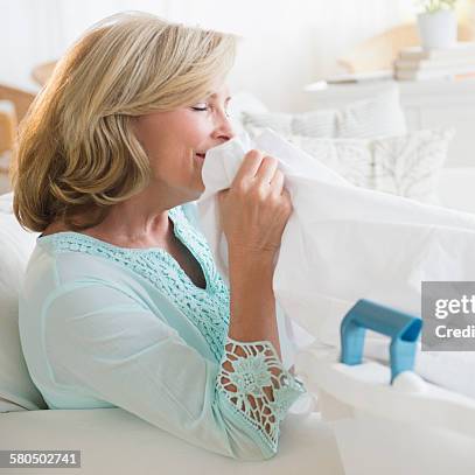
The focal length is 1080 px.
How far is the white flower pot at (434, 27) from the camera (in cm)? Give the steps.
Opposite edges: (439, 10), (439, 49)
True size ≈ 14.4 cm
Size in the image = 49 - 10 = 39 px
Depth = focal length * true size / size in the image = 1080 * 14.4 / 39 = 398.8 cm
